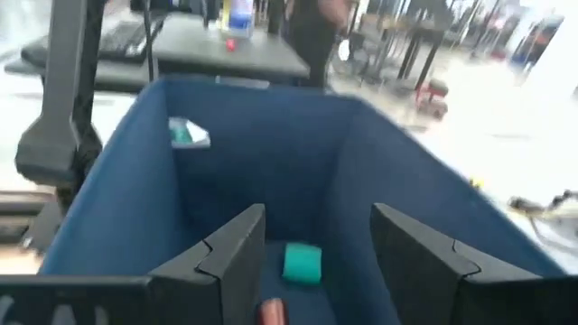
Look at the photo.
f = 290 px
Before I do anything, I need to know how wide the green tape roll near x=302, y=264 is.
A. 5.1 cm
B. 3.4 cm
A
